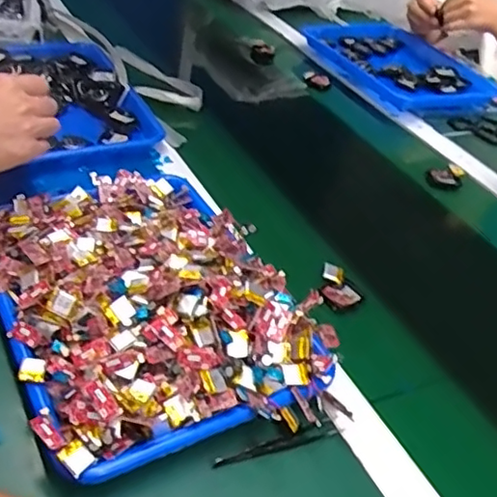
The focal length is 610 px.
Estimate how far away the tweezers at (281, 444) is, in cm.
50.1
